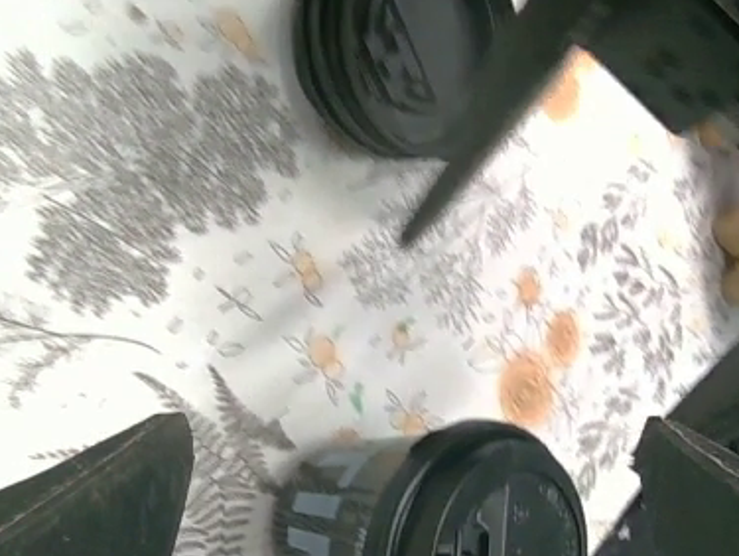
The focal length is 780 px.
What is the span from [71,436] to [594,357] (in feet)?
0.94

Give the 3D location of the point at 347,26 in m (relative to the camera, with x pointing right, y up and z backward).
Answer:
(-0.008, 0.093, -0.298)

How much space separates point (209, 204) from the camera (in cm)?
29.9

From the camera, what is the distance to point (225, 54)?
0.31 metres

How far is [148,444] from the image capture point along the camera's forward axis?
130mm

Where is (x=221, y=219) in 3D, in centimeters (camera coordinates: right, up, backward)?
(-5.6, 2.2, -30.2)

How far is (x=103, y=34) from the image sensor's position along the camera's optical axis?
281mm

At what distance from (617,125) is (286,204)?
0.24 meters

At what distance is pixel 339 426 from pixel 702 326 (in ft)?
0.99

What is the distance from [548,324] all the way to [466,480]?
7.92 inches

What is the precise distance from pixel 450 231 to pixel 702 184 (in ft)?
0.80

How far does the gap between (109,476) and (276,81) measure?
234mm

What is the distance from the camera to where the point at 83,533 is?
0.10 m

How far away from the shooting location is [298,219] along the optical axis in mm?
322

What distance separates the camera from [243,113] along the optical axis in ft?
1.02

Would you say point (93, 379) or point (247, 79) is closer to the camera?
point (93, 379)

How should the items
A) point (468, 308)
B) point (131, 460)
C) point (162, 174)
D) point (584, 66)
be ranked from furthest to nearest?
point (584, 66), point (468, 308), point (162, 174), point (131, 460)

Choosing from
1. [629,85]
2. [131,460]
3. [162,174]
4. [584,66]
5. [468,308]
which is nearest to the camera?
[131,460]

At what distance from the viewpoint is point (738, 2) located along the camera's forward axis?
6.73 inches

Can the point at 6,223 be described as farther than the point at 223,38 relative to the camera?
No

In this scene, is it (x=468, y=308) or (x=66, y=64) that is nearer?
(x=66, y=64)

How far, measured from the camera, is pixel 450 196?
0.650 feet

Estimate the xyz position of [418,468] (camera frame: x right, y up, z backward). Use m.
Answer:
(0.015, -0.057, -0.229)
